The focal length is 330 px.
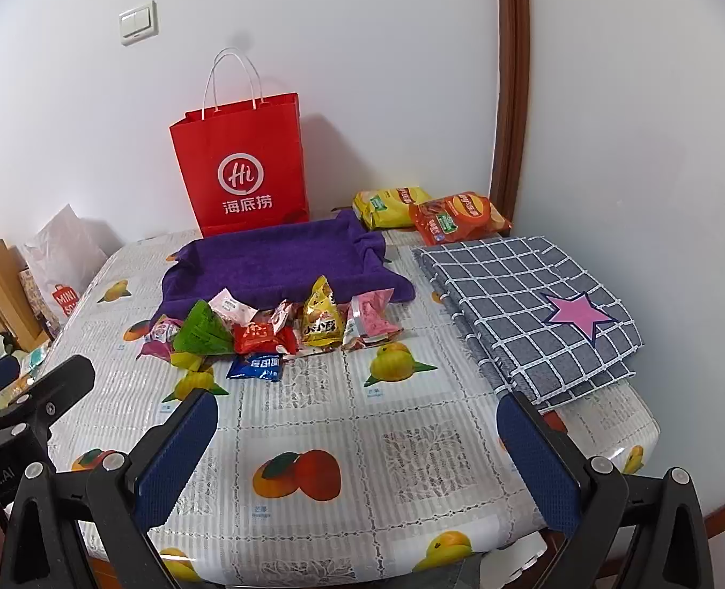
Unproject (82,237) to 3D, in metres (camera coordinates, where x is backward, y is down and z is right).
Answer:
(-0.563, -0.136, -0.660)

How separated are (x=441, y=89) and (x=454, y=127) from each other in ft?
0.315

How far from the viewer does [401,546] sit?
0.703 ft

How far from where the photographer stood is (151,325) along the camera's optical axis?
1.365 ft

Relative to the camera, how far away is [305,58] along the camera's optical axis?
52.7 centimetres

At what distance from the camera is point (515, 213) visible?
2.490ft

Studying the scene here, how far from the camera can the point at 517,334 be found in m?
0.365

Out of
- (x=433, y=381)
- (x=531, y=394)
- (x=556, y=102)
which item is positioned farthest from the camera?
(x=556, y=102)

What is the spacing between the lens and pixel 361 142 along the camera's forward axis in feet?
2.179

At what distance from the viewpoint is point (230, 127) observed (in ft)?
1.546

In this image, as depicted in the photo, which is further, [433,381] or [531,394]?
[433,381]

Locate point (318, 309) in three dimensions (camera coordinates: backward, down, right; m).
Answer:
(-0.392, 0.018, -0.053)

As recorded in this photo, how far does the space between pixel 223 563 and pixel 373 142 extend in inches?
29.58

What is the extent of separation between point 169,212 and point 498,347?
2.408 ft

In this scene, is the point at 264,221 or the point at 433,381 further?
the point at 264,221

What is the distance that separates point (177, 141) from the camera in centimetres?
46.2

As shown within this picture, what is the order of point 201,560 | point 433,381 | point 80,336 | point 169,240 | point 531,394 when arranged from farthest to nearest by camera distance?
point 169,240 → point 80,336 → point 433,381 → point 531,394 → point 201,560

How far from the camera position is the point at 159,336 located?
1.095ft

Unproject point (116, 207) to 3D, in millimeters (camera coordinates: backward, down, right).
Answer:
(-621, -214, -602)

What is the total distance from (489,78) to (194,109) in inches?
25.67

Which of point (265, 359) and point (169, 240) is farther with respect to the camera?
point (169, 240)

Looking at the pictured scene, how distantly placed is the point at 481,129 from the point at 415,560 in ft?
2.665

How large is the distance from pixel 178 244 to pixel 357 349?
51.0 cm
